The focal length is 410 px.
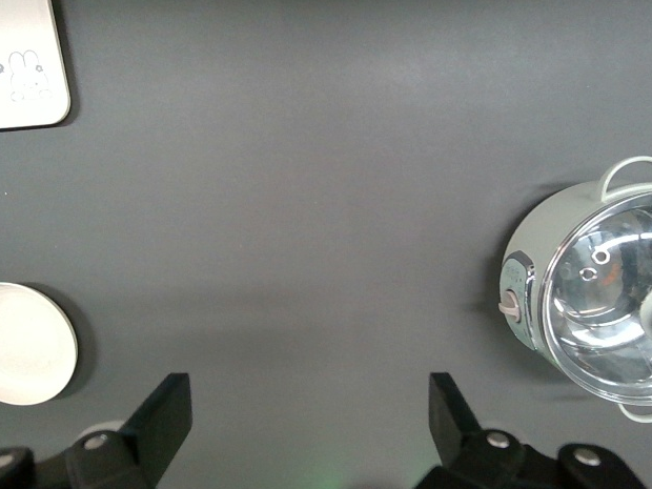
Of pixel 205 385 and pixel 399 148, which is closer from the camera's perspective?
pixel 399 148

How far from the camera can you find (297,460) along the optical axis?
0.66m

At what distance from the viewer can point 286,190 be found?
569mm

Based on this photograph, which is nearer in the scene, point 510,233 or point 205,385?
point 510,233

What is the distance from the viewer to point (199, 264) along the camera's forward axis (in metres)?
0.60

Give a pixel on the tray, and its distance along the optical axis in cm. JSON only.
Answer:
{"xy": [26, 58], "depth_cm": 55.3}

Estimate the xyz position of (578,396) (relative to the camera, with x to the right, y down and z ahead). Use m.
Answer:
(0.380, 0.229, 0.603)

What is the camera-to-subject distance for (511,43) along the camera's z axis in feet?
1.68

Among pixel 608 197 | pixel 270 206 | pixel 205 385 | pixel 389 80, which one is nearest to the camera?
pixel 608 197

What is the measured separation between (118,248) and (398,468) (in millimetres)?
552

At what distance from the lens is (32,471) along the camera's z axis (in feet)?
0.34

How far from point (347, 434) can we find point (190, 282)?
34.0cm

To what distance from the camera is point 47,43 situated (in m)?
0.55

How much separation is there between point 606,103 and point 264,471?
2.420ft

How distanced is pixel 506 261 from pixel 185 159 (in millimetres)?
454

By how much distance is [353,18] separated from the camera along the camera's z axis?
520mm

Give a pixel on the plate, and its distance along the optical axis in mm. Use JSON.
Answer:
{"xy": [26, 343], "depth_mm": 635}

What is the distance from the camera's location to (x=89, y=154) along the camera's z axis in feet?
1.89

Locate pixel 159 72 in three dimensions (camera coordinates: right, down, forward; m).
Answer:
(-0.226, -0.234, 0.548)
